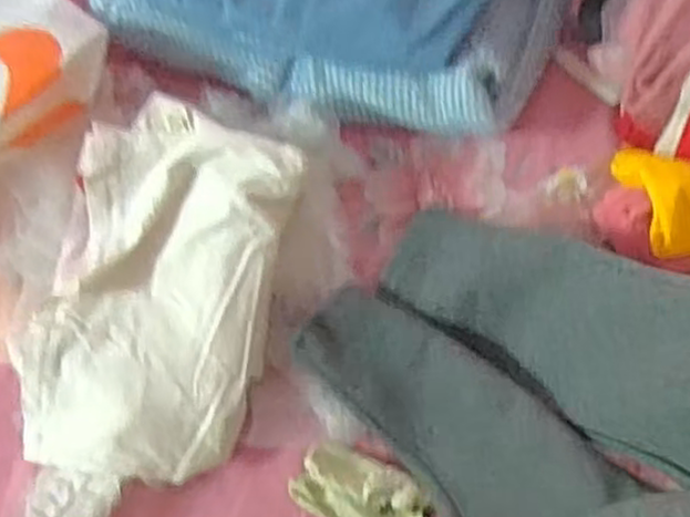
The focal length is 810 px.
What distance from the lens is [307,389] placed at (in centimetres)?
67.3

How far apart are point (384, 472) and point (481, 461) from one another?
0.279 ft

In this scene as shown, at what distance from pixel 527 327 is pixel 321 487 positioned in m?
0.214

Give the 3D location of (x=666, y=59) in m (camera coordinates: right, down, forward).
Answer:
(0.251, -0.156, 0.615)

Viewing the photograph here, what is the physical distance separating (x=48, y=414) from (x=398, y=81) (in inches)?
15.79

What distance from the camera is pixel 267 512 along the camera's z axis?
67.7 centimetres

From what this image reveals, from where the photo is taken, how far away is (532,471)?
583 millimetres

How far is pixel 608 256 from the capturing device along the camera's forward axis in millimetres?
577

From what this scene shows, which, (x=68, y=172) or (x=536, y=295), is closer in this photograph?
(x=536, y=295)

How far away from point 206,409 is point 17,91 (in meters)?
0.298

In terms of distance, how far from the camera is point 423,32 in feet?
2.349

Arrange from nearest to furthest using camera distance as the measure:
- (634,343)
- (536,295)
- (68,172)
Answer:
(634,343) → (536,295) → (68,172)

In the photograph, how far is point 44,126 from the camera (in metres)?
0.688

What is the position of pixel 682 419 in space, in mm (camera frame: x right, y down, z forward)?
(208, 99, 481)

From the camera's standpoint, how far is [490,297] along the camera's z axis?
652mm

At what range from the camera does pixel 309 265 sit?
67.3 centimetres

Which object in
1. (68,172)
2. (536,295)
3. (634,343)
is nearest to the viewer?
(634,343)

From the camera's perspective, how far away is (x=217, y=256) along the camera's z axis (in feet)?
2.174

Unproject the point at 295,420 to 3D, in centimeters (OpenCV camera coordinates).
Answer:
(-4.0, 13.3, 67.2)

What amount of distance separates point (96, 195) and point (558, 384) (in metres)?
0.400

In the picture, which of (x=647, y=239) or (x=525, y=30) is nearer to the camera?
(x=647, y=239)

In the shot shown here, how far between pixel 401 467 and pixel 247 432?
0.128 meters
